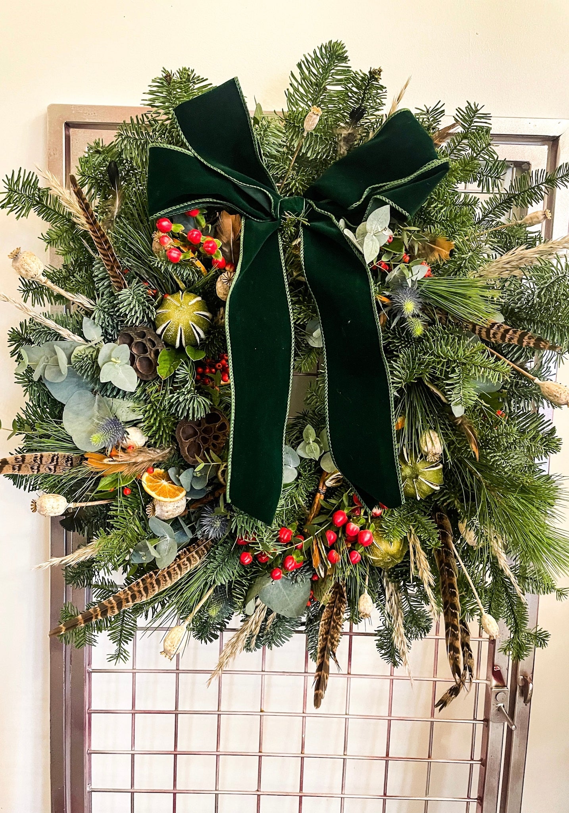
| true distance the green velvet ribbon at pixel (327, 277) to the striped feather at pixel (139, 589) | 35.0 cm |
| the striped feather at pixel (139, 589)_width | 2.1 cm |
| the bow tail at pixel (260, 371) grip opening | 5.6 cm |
